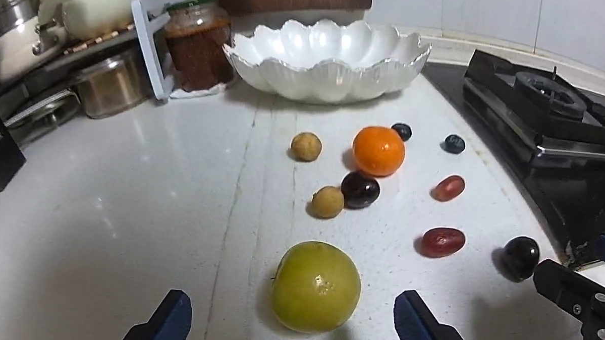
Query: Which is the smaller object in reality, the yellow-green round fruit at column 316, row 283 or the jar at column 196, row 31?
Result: the yellow-green round fruit
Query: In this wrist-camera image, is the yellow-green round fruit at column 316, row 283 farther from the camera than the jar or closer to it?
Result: closer
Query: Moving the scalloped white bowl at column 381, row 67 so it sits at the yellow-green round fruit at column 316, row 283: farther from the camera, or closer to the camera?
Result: closer
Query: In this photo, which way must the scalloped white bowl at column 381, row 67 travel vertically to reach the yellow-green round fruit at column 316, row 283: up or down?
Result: down
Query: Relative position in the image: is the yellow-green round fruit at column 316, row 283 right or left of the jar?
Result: right
